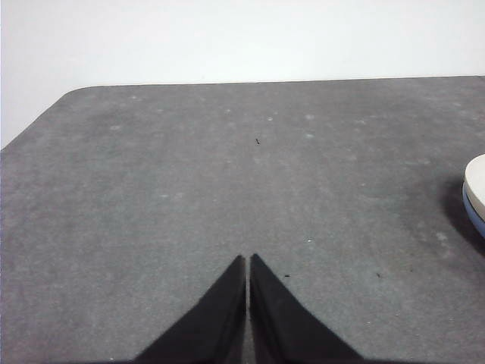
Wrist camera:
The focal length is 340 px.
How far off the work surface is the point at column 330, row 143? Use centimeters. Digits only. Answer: 0.0
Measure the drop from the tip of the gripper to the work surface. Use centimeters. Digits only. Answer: 11.8
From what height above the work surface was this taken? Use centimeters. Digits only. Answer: 20.9
